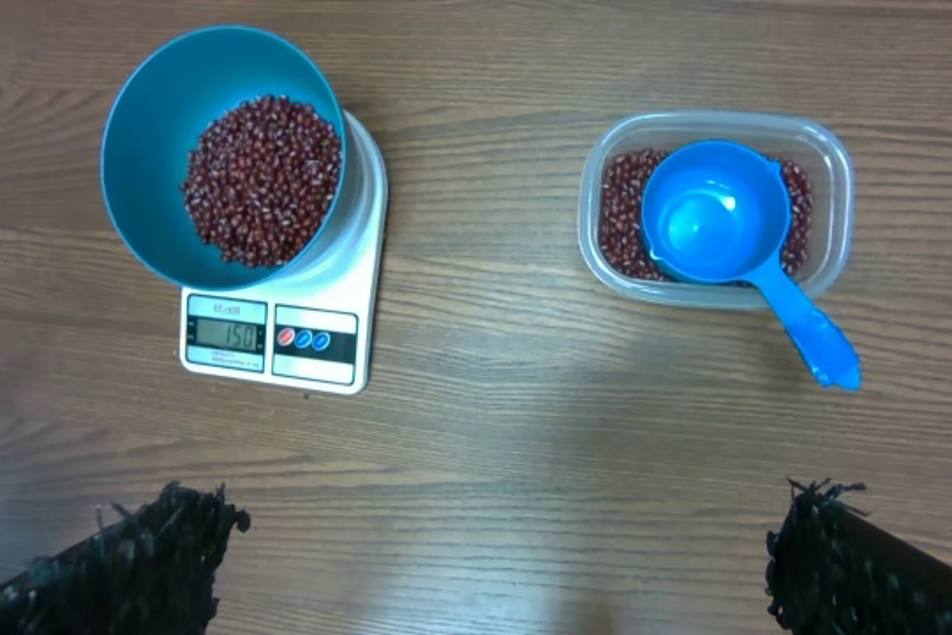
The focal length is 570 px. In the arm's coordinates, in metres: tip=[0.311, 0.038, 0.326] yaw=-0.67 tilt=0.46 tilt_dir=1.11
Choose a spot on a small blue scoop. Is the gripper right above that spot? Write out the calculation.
Small blue scoop: pixel (716, 200)
Where the gripper would land: (554, 373)
Offset right in the picture ≈ 0.110 m
Offset up in the picture ≈ 0.122 m
Picture right, in the arm's axes = (cos(yaw), sin(yaw)) = (cos(-0.67), sin(-0.67)) = (0.784, -0.621)
Picture up, in the arm's axes = (-sin(yaw), cos(yaw)) = (0.621, 0.784)
Move = offset right × picture right + offset up × picture up = 0.110 × (0.784, -0.621) + 0.122 × (0.621, 0.784) = (0.162, 0.027) m
Target = tip + move = (0.311, 0.038) + (0.162, 0.027) = (0.473, 0.065) m
Length of the move = √(0.162² + 0.027²) = 0.164 m
Lined up (within 0.02 m)? 0.164 ≥ 0.02, so no
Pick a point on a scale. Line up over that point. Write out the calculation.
Scale: pixel (277, 334)
Where the gripper would land: (554, 373)
Offset right in the picture ≈ -0.211 m
Offset up in the picture ≈ 0.027 m
Picture right, in the arm's axes = (cos(yaw), sin(yaw)) = (cos(-0.67), sin(-0.67)) = (0.784, -0.621)
Picture up, in the arm's axes = (-sin(yaw), cos(yaw)) = (0.621, 0.784)
Move = offset right × picture right + offset up × picture up = -0.211 × (0.784, -0.621) + 0.027 × (0.621, 0.784) = (-0.149, 0.152) m
Target = tip + move = (0.311, 0.038) + (-0.149, 0.152) = (0.162, 0.190) m
Length of the move = √((-0.149)² + 0.152²) = 0.213 m
Lined up before moving (within 0.02 m)? 0.213 ≥ 0.02, so no
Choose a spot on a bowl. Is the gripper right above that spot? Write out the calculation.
Bowl: pixel (226, 64)
Where the gripper would land: (554, 373)
Offset right in the picture ≈ -0.222 m
Offset up in the picture ≈ 0.211 m
Picture right, in the arm's axes = (cos(yaw), sin(yaw)) = (cos(-0.67), sin(-0.67)) = (0.784, -0.621)
Picture up, in the arm's axes = (-sin(yaw), cos(yaw)) = (0.621, 0.784)
Move = offset right × picture right + offset up × picture up = -0.222 × (0.784, -0.621) + 0.211 × (0.621, 0.784) = (-0.043, 0.303) m
Target = tip + move = (0.311, 0.038) + (-0.043, 0.303) = (0.268, 0.341) m
Length of the move = √((-0.043)² + 0.303²) = 0.306 m
Lined up (within 0.02 m)? 0.306 ≥ 0.02, so no
